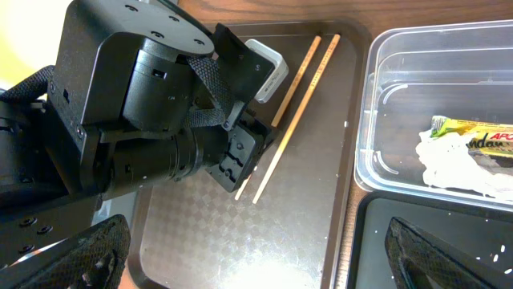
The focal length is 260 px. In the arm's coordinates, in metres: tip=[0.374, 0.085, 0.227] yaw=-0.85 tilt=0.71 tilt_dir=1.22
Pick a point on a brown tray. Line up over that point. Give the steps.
Brown tray: pixel (214, 241)
Going straight down, the gripper lands at: (329, 206)
Error right in the image ≈ -0.153 m
Error up in the image ≈ -0.051 m
Image right, in the arm's axes = (cos(yaw), sin(yaw)) = (cos(-0.85), sin(-0.85)) = (0.660, -0.751)
Image up, in the arm's axes = (-sin(yaw), cos(yaw)) = (0.751, 0.660)
Move = error right * image right + error up * image up = -0.153 * (0.660, -0.751) + (-0.051) * (0.751, 0.660) = (-0.139, 0.081) m
New position = tip + move = (0.374, 0.085) + (-0.139, 0.081) = (0.235, 0.166) m
Length of the move = sqrt((-0.139)^2 + 0.081^2) = 0.161 m
Lined up before the move (within 0.02 m)? 0.161 >= 0.02, so no
